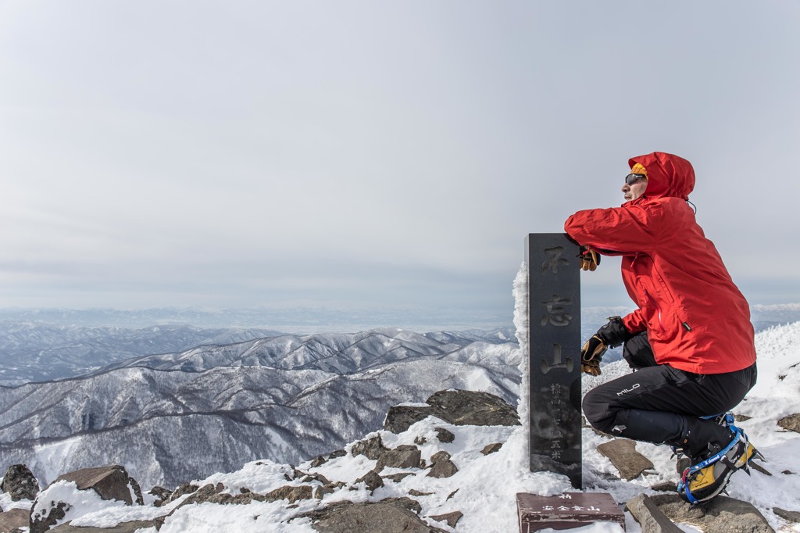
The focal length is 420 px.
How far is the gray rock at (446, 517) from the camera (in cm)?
463.3
